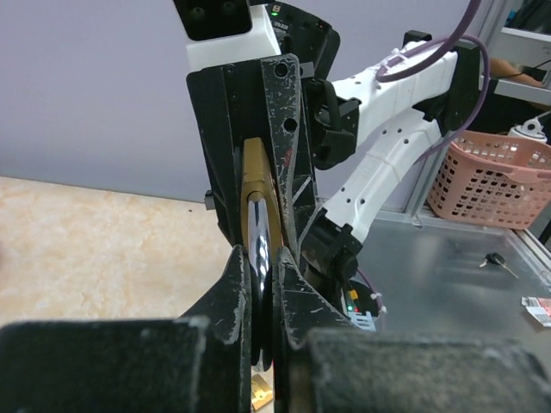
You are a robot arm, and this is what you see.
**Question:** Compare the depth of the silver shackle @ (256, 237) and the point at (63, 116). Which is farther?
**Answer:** The point at (63, 116)

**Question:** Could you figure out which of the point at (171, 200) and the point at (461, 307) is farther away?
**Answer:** The point at (171, 200)

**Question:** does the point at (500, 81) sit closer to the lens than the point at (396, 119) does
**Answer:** No

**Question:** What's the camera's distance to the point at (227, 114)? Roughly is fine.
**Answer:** 21 centimetres

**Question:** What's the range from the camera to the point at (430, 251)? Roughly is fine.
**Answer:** 77 centimetres

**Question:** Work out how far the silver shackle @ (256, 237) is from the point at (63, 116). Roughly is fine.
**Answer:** 79 centimetres

